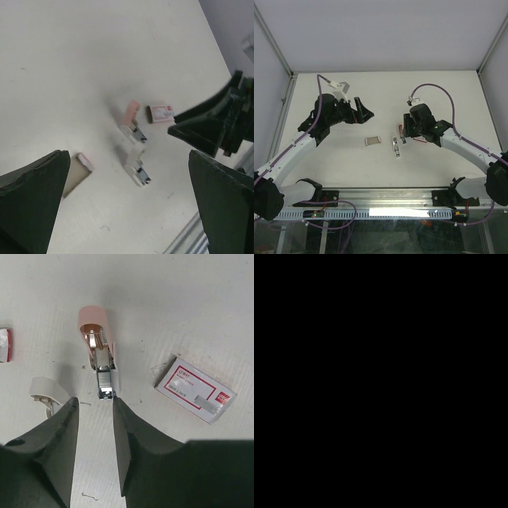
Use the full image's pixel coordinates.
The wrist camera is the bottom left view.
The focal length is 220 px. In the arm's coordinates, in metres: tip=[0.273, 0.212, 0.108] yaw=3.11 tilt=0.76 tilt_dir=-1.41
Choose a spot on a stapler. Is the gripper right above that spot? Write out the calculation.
Stapler: at (101, 360)
Going straight down, the gripper lands at: (109, 383)
Error right in the image ≈ -0.008 m
Error up in the image ≈ 0.023 m
Image right, in the arm's axes = (cos(yaw), sin(yaw)) = (cos(3.11), sin(3.11)) = (-1.000, 0.032)
Image up, in the arm's axes = (-sin(yaw), cos(yaw)) = (-0.032, -1.000)
Move = error right × image right + error up × image up = -0.008 × (-1.000, 0.032) + 0.023 × (-0.032, -1.000) = (0.007, -0.023) m
Target = tip + move = (0.273, 0.212) + (0.007, -0.023) = (0.280, 0.189) m
Length of the move = √(0.007² + (-0.023)²) = 0.024 m
Lined up (within 0.02 m)? 0.024 ≥ 0.02, so no
